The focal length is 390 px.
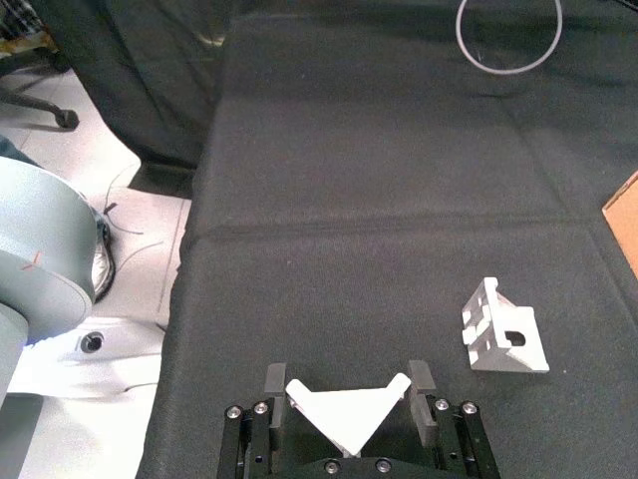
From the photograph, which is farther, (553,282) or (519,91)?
(519,91)

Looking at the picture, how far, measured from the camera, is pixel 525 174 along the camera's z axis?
11.13 inches

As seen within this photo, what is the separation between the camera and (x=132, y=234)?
111.5 cm

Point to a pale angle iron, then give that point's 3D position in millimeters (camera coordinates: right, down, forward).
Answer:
[348, 411], at (11, 64, 145)

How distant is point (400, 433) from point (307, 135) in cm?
21.3

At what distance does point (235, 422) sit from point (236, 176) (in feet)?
0.607

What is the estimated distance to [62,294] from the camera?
25.9cm

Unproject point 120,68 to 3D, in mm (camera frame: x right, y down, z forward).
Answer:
(-481, -418, 945)

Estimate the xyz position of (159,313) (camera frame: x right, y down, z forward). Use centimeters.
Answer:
(-39.7, 18.4, 97.8)

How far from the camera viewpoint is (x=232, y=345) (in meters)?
0.214

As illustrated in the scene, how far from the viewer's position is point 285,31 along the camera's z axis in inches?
14.86

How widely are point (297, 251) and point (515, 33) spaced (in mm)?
322

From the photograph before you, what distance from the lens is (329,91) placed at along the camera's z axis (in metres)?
0.331

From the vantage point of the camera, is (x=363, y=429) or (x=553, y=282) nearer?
(x=363, y=429)

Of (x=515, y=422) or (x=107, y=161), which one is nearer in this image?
(x=515, y=422)

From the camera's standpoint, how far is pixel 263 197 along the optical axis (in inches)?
10.61

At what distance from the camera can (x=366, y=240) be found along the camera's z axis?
25.0cm

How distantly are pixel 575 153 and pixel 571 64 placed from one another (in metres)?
0.118
